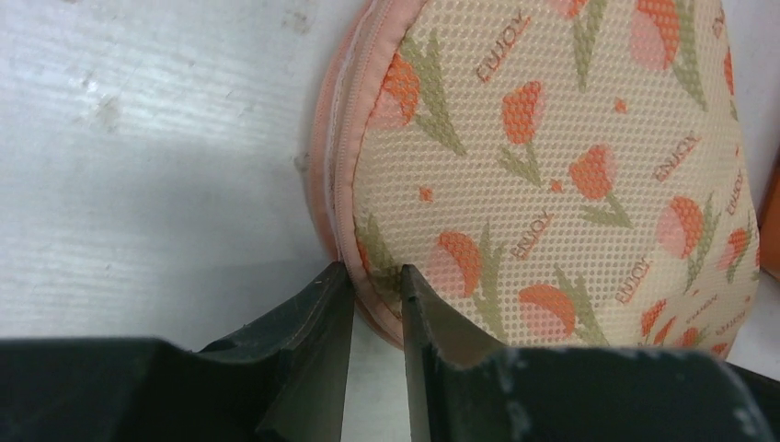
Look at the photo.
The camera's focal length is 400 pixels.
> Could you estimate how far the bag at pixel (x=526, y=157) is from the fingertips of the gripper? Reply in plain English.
Straight-line range from the fingertips to the bag at pixel (x=526, y=157): 0.071 meters.
